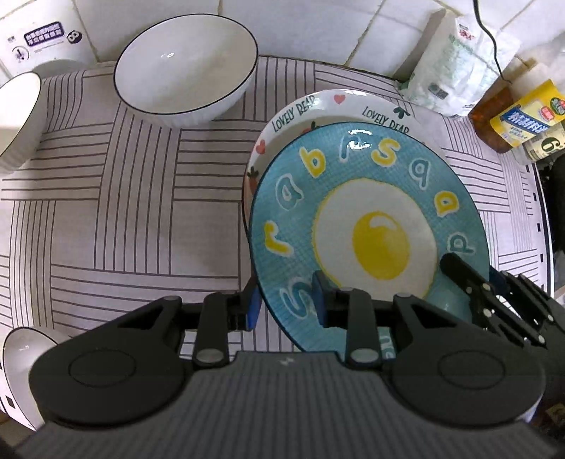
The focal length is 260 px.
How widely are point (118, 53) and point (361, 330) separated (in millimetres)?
342

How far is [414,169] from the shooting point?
0.678ft

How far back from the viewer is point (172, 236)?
0.664 feet

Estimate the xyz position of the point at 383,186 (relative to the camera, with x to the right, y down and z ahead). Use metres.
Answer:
(0.082, -0.026, 0.207)

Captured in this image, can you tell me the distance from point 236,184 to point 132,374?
0.186m

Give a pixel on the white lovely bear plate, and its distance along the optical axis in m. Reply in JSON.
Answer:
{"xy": [318, 106], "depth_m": 0.204}

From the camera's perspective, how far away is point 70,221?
0.602ft

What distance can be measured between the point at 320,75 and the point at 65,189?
0.293 metres

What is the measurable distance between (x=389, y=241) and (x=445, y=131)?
8.14 inches

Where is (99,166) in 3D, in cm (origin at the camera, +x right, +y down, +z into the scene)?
(-17.2, -4.9, 19.8)

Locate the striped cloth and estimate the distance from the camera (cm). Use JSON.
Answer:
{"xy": [124, 212], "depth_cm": 19.7}

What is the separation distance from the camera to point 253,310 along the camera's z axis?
101 mm

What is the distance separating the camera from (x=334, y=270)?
18.1 centimetres

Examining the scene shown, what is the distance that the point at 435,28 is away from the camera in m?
0.198

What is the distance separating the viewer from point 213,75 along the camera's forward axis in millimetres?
225

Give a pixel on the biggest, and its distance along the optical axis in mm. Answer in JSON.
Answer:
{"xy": [185, 67], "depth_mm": 214}

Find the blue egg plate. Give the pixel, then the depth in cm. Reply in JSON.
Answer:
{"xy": [367, 219], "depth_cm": 19.9}

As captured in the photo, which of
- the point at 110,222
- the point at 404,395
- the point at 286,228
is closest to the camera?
the point at 404,395

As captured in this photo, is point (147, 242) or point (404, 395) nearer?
point (404, 395)

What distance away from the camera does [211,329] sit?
0.072 m

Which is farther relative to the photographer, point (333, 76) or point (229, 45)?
point (333, 76)
